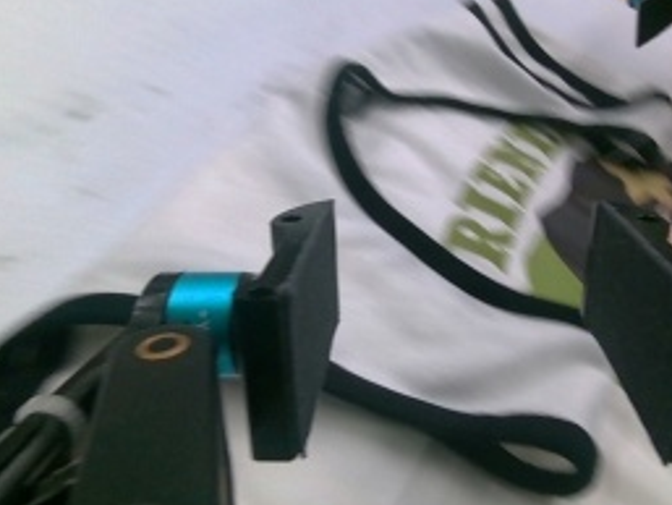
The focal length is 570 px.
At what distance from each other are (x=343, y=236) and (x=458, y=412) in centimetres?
7.1

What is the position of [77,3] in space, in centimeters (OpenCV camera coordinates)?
(-11.5, -11.3, 27.1)

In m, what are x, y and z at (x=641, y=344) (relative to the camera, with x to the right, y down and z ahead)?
(0.048, 0.015, 0.084)

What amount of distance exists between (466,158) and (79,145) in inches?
5.71

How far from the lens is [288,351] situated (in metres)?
0.078

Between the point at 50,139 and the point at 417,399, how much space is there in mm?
149

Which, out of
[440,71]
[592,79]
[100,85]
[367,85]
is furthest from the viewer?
[592,79]

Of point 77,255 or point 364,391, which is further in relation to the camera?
point 77,255

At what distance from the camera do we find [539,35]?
355 mm

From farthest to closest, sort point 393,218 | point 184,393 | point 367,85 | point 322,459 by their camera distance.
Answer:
1. point 367,85
2. point 393,218
3. point 322,459
4. point 184,393

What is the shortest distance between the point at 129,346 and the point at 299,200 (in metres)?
0.132

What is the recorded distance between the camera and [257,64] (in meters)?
0.263

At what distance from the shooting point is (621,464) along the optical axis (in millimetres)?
148

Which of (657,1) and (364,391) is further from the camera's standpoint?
(657,1)

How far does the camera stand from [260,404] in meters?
0.079

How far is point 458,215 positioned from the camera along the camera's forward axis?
20.9 centimetres

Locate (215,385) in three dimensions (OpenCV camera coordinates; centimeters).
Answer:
(-1.4, 1.5, 6.8)

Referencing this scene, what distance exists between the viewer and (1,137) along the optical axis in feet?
0.660

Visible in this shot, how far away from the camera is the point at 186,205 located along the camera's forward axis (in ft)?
0.631

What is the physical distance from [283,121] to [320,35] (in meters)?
0.085

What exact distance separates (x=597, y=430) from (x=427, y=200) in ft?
0.327

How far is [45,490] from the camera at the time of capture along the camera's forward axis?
0.207 feet

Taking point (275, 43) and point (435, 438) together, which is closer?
point (435, 438)
